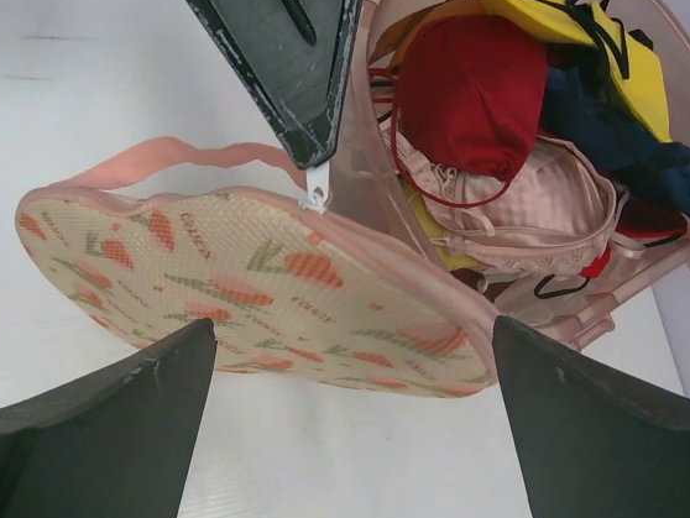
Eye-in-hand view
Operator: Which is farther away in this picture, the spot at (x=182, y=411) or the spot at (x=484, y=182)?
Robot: the spot at (x=484, y=182)
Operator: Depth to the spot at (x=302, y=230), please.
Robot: roughly 0.160 m
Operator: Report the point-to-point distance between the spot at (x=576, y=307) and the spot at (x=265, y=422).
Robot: roughly 0.268 m
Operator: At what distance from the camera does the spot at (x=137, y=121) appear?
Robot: roughly 0.438 m
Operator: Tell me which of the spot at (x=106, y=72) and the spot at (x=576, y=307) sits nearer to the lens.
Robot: the spot at (x=576, y=307)
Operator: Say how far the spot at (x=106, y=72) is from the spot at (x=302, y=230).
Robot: roughly 0.380 m
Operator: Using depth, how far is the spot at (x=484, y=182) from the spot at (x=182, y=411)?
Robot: roughly 0.330 m
